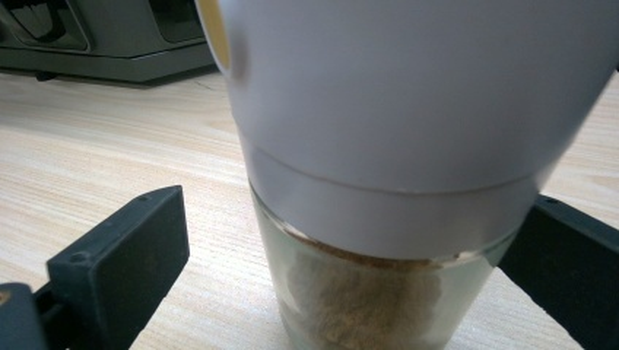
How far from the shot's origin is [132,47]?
29.1cm

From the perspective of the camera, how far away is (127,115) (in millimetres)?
266

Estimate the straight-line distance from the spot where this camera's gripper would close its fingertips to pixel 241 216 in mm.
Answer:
77

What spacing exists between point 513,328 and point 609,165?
13.9 centimetres

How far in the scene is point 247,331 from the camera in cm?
12.5

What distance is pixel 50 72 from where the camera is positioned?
34.6cm

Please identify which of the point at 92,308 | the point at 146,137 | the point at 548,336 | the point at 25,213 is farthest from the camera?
the point at 146,137

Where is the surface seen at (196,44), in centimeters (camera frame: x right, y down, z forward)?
(-11.2, -13.0, 31.5)

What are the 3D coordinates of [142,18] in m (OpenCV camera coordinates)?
(-0.146, -0.138, 0.277)

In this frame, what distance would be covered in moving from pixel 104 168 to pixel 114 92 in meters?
0.13

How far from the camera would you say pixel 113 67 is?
307 mm

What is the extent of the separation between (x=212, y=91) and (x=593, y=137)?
29.8cm

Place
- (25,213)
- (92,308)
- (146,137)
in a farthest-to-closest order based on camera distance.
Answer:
(146,137)
(25,213)
(92,308)

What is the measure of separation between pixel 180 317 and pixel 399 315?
0.10 m

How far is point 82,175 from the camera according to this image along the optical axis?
8.13 inches

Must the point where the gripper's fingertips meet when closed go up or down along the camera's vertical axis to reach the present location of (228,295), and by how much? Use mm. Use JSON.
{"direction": "down", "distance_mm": 46}

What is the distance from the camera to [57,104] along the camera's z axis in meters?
0.29

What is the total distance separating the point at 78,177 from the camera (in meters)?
0.20

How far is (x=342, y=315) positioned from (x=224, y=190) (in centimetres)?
12.9

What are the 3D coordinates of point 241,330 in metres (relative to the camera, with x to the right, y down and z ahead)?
(-0.027, 0.062, 0.126)

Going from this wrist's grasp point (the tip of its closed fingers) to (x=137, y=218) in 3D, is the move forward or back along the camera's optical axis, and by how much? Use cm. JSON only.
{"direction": "back", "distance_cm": 4.2}

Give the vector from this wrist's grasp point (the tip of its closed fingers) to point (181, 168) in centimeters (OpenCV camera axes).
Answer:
(-9.2, -1.1, 9.4)

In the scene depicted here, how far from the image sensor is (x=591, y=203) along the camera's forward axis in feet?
0.55

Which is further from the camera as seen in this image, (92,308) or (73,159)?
(73,159)

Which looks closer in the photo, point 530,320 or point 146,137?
point 530,320

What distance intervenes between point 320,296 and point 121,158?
0.669ft

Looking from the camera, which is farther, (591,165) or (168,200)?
(591,165)
